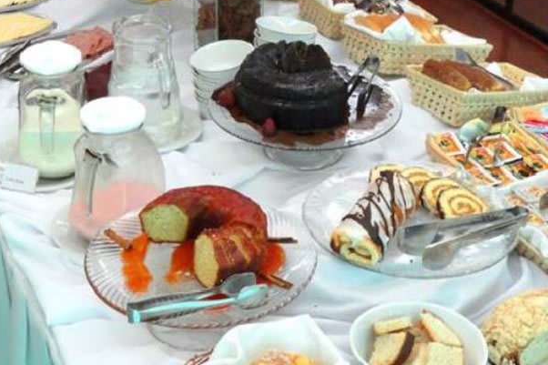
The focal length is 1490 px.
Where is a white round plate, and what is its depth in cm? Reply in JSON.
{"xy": [393, 258], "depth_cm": 216.3}
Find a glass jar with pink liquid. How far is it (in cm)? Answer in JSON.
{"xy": [113, 164], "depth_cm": 221.5}
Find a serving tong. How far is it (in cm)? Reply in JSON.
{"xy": [199, 299], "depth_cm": 199.9}
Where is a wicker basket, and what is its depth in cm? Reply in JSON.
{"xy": [403, 51], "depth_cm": 278.9}
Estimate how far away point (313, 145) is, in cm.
239.2
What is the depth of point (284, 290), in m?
2.049
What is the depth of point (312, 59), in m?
2.454
